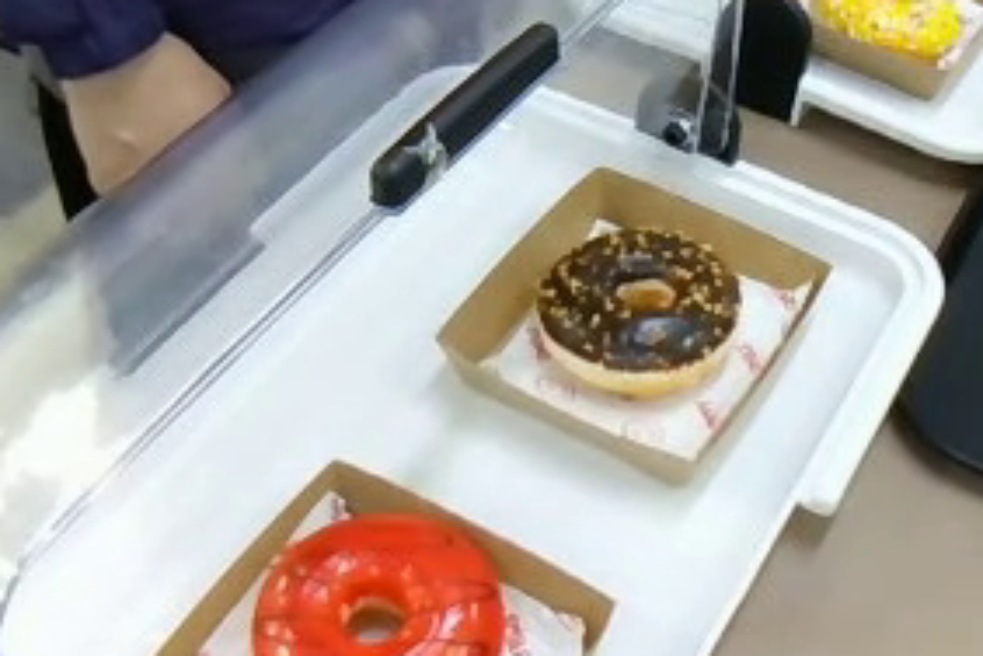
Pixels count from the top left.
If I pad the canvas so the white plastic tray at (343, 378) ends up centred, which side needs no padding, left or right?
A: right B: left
A
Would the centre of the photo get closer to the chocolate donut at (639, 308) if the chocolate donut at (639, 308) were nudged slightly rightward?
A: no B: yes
A
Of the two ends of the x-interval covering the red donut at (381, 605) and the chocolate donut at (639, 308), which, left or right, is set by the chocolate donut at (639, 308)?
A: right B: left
A
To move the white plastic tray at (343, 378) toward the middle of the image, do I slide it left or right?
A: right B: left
A
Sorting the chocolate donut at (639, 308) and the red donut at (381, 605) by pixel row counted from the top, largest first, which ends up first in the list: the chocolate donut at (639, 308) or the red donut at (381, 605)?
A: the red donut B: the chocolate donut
A
